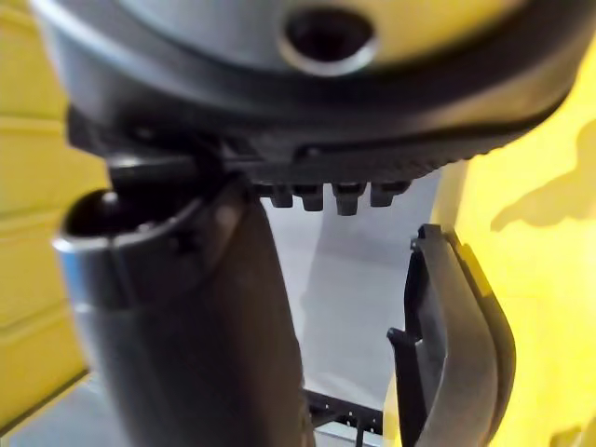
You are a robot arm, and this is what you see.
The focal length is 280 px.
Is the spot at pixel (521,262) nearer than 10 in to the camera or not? yes
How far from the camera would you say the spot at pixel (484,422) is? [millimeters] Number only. 158
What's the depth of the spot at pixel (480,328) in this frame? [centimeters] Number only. 17.2
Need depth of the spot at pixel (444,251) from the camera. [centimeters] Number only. 23.4
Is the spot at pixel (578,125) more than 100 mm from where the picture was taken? yes
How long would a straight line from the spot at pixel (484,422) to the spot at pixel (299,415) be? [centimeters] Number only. 14.8
